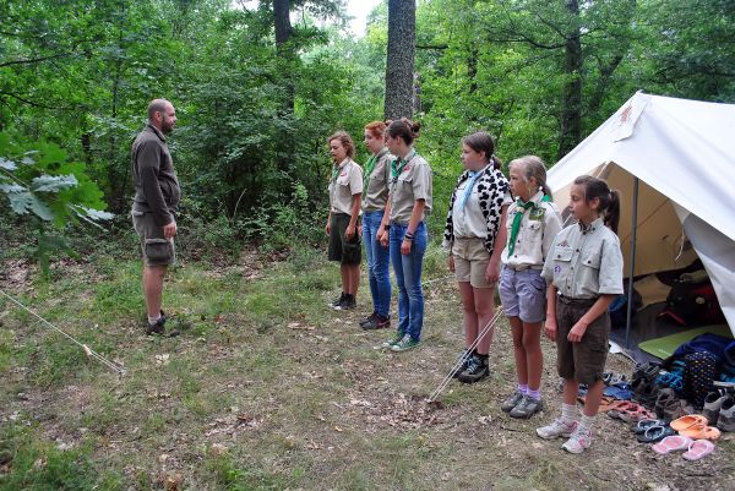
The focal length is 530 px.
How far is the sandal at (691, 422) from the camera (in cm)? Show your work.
Edge pixels: (670, 426), (705, 417)
Physical span ≈ 23.5 cm
Span in pixels = √((705 - 670)² + (426 - 417)²) = 36 px
Distance from the camera = focal length × physical span / span in pixels = 530 × 23.5 / 36 = 346.0 cm
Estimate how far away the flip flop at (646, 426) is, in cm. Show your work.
Edge pixels: (633, 431), (664, 421)
Physical span ≈ 21.0 cm
Span in pixels = √((664 - 633)² + (431 - 421)²) = 33 px
Distance from the camera = focal length × physical span / span in pixels = 530 × 21.0 / 33 = 337.3 cm
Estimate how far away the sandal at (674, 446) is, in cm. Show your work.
Edge pixels: (652, 449), (692, 440)
Physical span ≈ 24.8 cm
Span in pixels = √((692 - 652)² + (449 - 440)²) = 41 px
Distance from the camera = focal length × physical span / span in pixels = 530 × 24.8 / 41 = 320.6 cm
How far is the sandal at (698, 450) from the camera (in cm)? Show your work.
Edge pixels: (682, 457), (714, 443)
Physical span ≈ 20.1 cm
Span in pixels = √((714 - 682)² + (457 - 443)²) = 35 px
Distance from the camera = focal length × physical span / span in pixels = 530 × 20.1 / 35 = 304.4 cm
